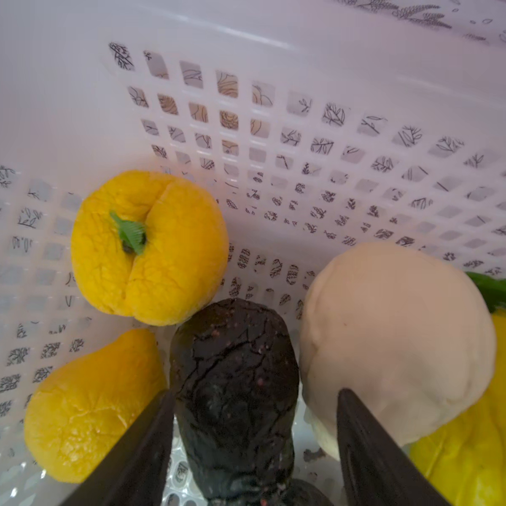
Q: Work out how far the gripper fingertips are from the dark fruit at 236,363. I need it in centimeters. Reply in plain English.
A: The dark fruit at 236,363 sits 1.6 centimeters from the gripper's fingertips.
